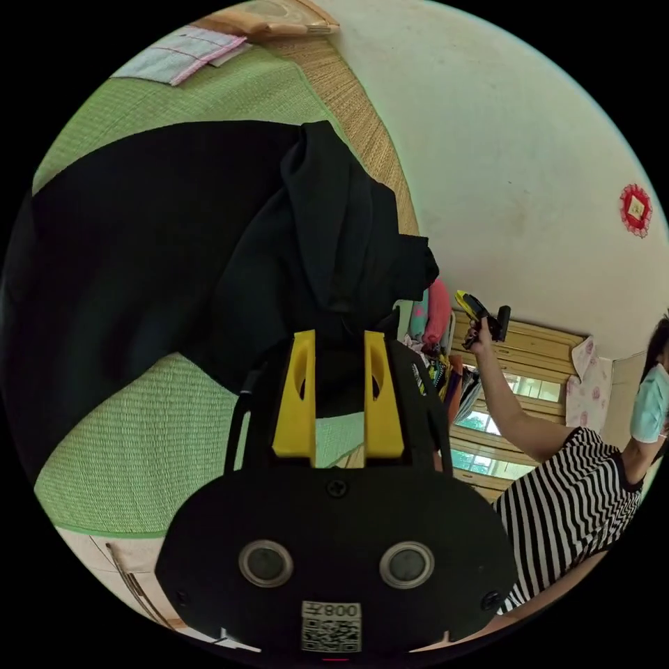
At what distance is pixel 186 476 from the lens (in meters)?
0.16

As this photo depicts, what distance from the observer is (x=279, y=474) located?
49 mm

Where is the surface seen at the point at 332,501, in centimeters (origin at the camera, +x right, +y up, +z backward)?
(-0.2, -4.5, -4.3)

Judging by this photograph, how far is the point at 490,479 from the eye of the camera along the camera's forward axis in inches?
38.63

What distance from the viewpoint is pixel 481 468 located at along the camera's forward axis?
3.447 ft

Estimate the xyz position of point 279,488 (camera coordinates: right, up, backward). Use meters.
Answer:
(-0.017, -0.043, -0.046)

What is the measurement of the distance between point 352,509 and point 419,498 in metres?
0.02

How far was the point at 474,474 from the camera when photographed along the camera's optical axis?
3.485 feet

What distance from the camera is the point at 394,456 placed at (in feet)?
0.20

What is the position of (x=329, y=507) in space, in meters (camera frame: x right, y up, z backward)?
(-0.003, -0.046, -0.042)

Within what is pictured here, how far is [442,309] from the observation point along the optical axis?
77.4 centimetres

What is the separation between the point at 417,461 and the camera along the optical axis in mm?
57

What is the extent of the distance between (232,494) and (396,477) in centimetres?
5.0

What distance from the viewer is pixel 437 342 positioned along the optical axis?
2.968ft
